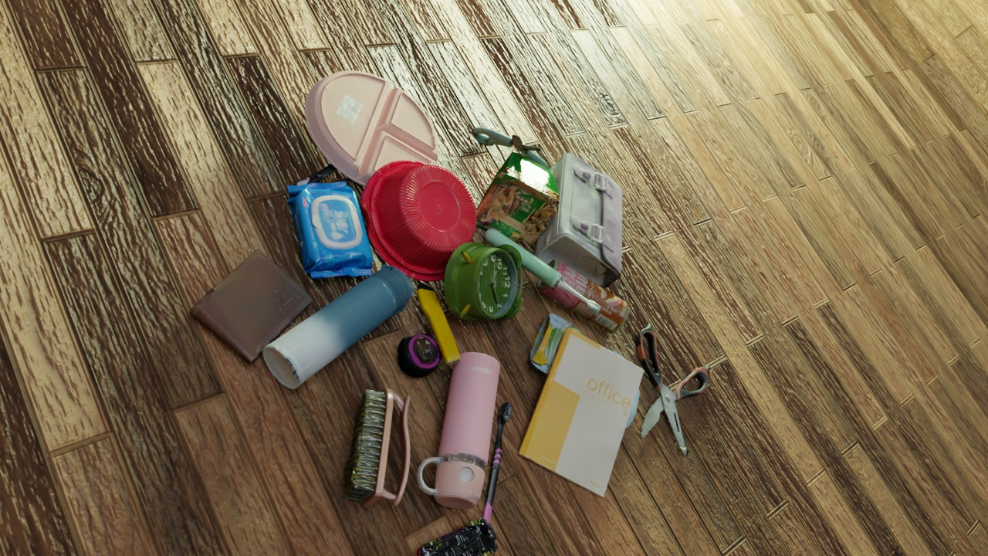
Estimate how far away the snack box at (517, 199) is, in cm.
115.2
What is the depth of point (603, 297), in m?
1.111
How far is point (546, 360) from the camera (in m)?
1.071
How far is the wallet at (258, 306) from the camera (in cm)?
90.0
